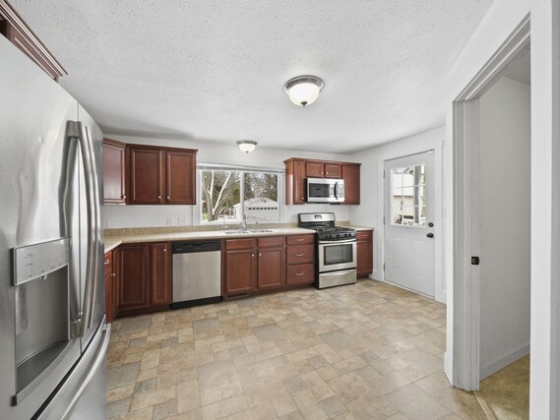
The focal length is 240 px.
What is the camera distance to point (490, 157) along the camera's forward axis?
75.9 inches

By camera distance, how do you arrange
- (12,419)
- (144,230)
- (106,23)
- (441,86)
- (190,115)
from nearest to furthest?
(12,419) → (106,23) → (441,86) → (190,115) → (144,230)

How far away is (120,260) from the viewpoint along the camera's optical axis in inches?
108

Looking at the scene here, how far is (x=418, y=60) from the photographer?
1787 millimetres

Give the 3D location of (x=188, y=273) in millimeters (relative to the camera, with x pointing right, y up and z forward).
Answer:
(-1190, -826, 3069)

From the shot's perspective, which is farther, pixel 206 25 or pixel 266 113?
pixel 266 113

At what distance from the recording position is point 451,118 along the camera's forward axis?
70.4 inches

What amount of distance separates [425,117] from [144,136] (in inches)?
146

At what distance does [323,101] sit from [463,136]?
1.22 meters

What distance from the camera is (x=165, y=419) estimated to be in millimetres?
1445

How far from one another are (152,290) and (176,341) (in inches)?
34.0

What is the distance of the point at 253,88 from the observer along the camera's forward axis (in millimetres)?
2104

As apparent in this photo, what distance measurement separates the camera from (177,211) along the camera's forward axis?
363 centimetres

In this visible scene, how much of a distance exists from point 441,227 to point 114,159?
4248mm

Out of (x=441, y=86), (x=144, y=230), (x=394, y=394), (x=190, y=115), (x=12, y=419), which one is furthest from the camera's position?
(x=144, y=230)

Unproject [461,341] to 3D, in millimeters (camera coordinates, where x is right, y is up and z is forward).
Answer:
(1258, -922, 1766)

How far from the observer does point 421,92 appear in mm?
2329

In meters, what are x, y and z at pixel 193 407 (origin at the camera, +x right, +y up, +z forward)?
(-0.56, -1.28, 1.54)

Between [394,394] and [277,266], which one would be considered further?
[277,266]

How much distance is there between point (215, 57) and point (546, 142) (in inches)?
69.6

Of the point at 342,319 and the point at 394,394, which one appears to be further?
the point at 342,319

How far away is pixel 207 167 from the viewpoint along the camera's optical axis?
12.5 feet

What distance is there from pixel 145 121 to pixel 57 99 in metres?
2.44
